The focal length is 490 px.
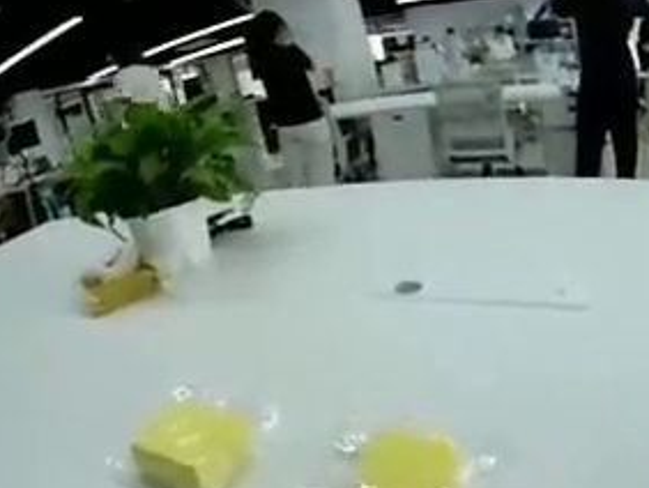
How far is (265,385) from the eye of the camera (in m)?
0.503

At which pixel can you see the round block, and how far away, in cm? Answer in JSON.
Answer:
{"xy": [408, 468], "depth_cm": 31.1}

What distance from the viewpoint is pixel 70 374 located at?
0.583 m

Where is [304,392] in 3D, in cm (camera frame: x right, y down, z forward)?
(-1.7, 15.1, 48.0)

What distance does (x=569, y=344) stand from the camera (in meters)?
0.477

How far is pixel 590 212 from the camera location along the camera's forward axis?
82.8cm

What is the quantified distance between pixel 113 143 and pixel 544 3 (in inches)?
259.05

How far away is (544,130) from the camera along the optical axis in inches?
117.81

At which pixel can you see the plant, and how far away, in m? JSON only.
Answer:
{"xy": [155, 162], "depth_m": 0.717}

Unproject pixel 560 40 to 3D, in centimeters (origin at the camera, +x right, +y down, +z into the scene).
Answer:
(301.9, -250.9, 510.3)

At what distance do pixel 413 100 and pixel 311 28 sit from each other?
8.927 feet

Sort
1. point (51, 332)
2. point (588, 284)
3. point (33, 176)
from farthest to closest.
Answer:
point (33, 176) > point (51, 332) > point (588, 284)

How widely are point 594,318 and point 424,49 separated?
570.5cm

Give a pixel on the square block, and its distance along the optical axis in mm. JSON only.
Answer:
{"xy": [192, 450], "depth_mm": 357}

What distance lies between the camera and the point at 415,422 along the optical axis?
411mm

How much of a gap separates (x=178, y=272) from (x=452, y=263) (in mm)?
489

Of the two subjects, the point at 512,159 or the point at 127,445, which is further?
the point at 512,159

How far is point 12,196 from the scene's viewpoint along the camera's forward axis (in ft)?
16.481

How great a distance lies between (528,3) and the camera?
5.540 m

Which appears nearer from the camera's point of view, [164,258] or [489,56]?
[164,258]
